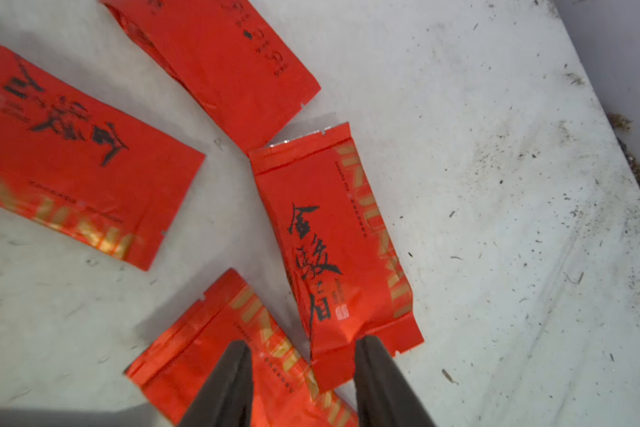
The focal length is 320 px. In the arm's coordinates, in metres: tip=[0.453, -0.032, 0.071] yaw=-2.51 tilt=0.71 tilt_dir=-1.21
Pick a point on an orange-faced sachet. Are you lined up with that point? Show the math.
Orange-faced sachet: pixel (343, 269)
Going straight down, the gripper lands at: (279, 321)
Error right in the picture ~ 0.027 m
Error up in the picture ~ 0.021 m
Picture right, in the arm's axes = (cos(yaw), sin(yaw)) = (cos(-2.51), sin(-2.51)) = (-0.807, -0.590)
Picture up, in the arm's axes = (-sin(yaw), cos(yaw)) = (0.590, -0.807)
Move = error right * picture right + error up * picture up = 0.027 * (-0.807, -0.590) + 0.021 * (0.590, -0.807) = (-0.009, -0.033) m
Goal = tip + move = (0.453, -0.032) + (-0.009, -0.033) = (0.444, -0.065) m
Distance to move = sqrt((-0.009)**2 + (-0.033)**2) = 0.034 m
Lined up (within 0.02 m)? 0.034 >= 0.02, so no
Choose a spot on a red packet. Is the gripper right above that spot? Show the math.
Red packet: pixel (180, 7)
Going straight down, the gripper lands at: (279, 321)
Error right in the picture ~ -0.052 m
Error up in the picture ~ 0.131 m
Picture right, in the arm's axes = (cos(yaw), sin(yaw)) = (cos(-2.51), sin(-2.51)) = (-0.807, -0.590)
Picture up, in the arm's axes = (-sin(yaw), cos(yaw)) = (0.590, -0.807)
Move = error right * picture right + error up * picture up = -0.052 * (-0.807, -0.590) + 0.131 * (0.590, -0.807) = (0.119, -0.075) m
Goal = tip + move = (0.453, -0.032) + (0.119, -0.075) = (0.572, -0.107) m
Distance to move = sqrt(0.119**2 + (-0.075)**2) = 0.141 m
Lined up (within 0.02 m)? 0.141 >= 0.02, so no
